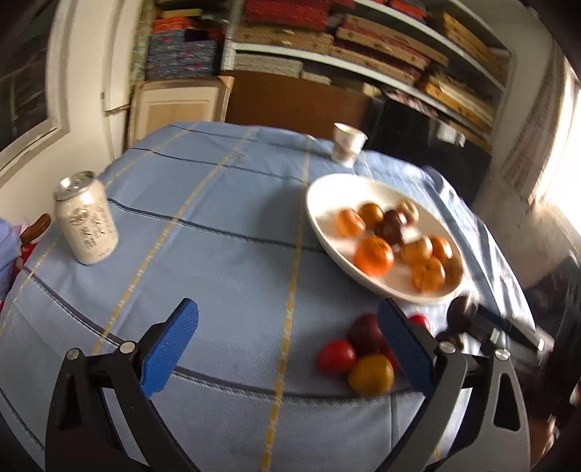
Q: Where along the depth axis is pixel (288, 358), counting from the camera (centimetres)? A rough figure will do. Tell me briefly.
A: The camera sees pixel (288, 358) at a depth of 17 centimetres.
Q: Answer this for the image: pixel (395, 345) closer to the camera than pixel (443, 243)?
A: Yes
Q: At what distance from the camera does pixel (209, 181) appear (centimetres)? A rough figure will do. Tell me briefly.
A: Pixel (209, 181) sits 33 centimetres from the camera.
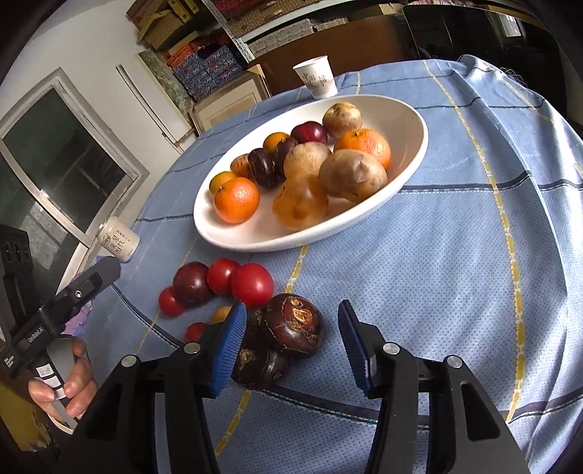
Q: Where along the depth axis is pixel (272, 318), counting from the camera (centimetres)? A rough figure will do. Tell me briefly.
A: The camera sees pixel (272, 318) at a depth of 11 centimetres.
Q: Answer this for the image: pixel (226, 225) closer to the camera than pixel (352, 172)?
A: No
Q: At what distance from the camera does pixel (150, 229) appear (centimetres)? A rough figure will do. Tell me briefly.
A: Pixel (150, 229) sits 38 centimetres from the camera.
